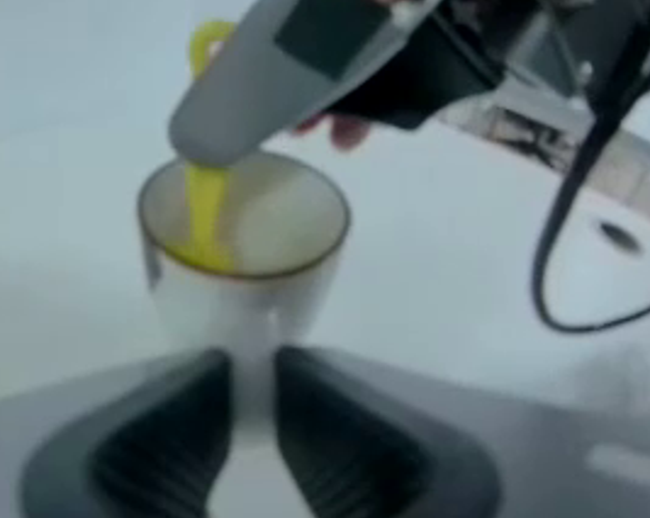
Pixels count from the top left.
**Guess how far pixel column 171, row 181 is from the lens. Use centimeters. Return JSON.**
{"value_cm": 12.7}

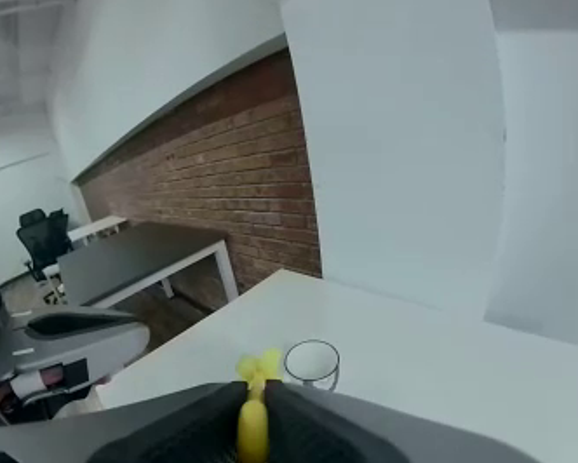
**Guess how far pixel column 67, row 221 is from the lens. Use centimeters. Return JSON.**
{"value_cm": 329.7}

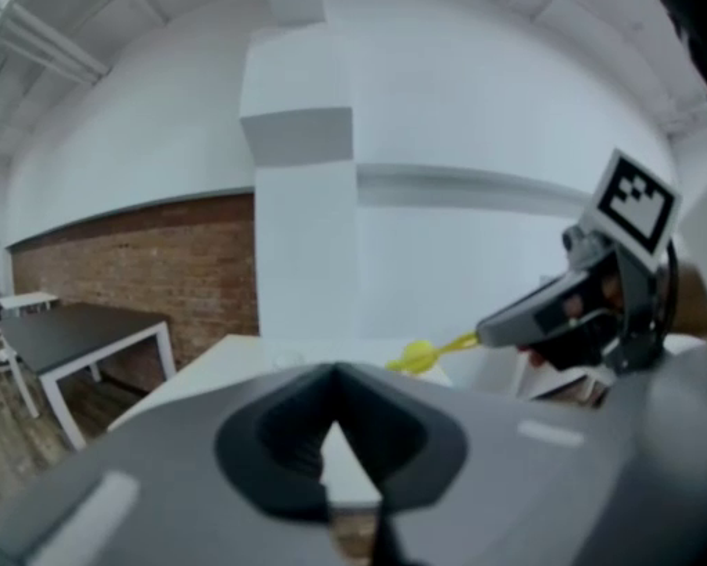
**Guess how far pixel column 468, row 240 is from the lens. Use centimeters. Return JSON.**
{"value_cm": 96.6}

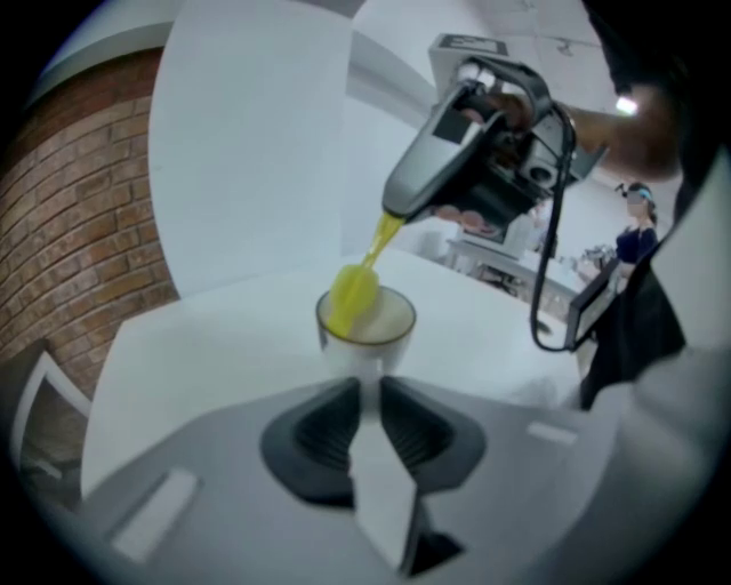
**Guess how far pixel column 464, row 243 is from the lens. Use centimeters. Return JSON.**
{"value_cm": 93.5}

